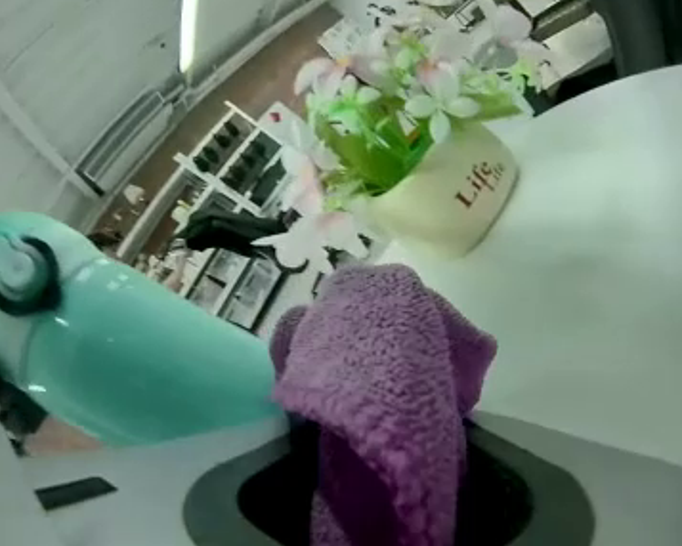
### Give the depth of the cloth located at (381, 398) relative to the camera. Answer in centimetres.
6.9 cm from the camera.

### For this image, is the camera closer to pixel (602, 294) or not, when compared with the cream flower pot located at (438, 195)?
yes

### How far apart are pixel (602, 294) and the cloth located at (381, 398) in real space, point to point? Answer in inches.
It's about 4.7 in.

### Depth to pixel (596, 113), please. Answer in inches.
I'd say 5.8 in.

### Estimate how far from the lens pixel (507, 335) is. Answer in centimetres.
I'd say 14.2 cm.

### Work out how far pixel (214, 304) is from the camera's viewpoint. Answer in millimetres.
Close to 3517 mm.

